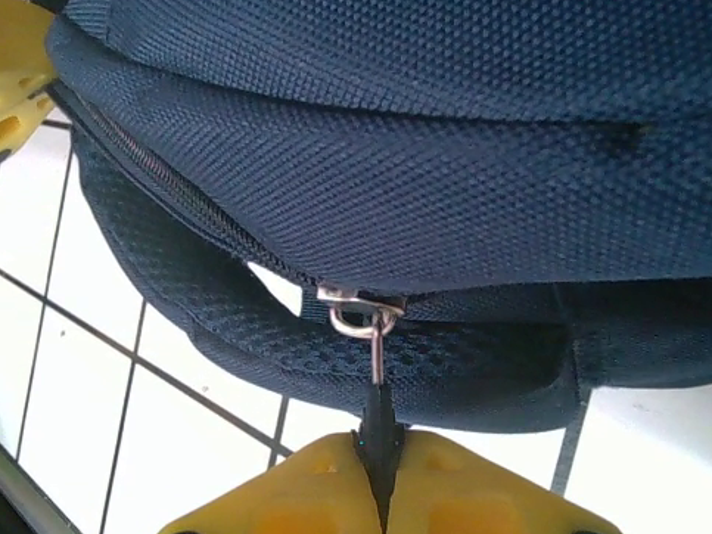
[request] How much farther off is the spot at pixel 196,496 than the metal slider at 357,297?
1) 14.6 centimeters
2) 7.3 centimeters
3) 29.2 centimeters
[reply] 1
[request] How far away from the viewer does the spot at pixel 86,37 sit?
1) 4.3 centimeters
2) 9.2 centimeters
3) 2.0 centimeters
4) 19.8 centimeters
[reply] 2
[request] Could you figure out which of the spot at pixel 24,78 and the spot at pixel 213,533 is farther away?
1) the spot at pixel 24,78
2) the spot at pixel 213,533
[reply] 1
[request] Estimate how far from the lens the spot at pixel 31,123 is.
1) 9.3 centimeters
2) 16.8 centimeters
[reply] 2
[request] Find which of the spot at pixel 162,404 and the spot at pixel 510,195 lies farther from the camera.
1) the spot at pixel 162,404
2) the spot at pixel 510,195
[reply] 1
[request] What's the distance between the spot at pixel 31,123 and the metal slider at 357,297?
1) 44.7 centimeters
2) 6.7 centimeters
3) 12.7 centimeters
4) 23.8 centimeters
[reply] 3
